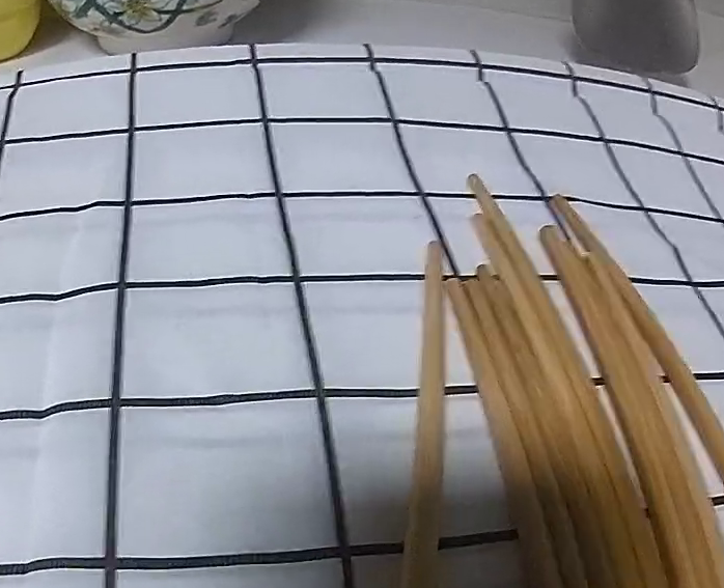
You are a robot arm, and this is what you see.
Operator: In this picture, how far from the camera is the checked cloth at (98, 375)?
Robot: Roughly 14.0 centimetres.
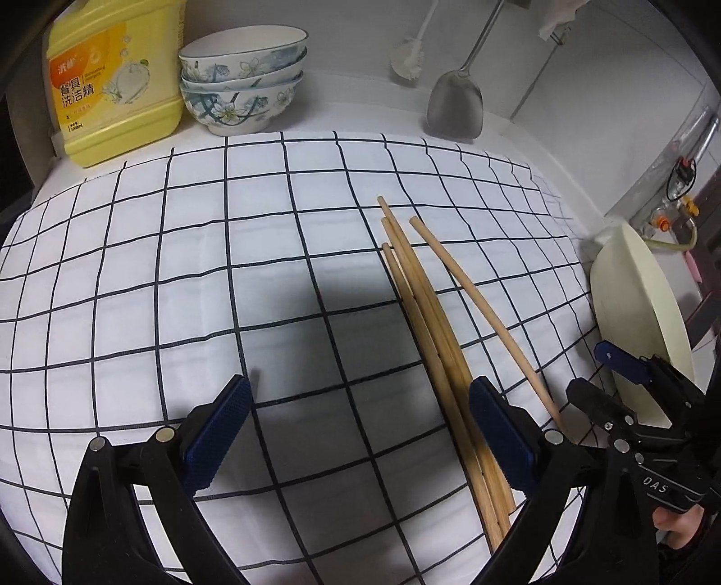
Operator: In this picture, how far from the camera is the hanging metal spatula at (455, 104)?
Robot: Roughly 25.4 centimetres.
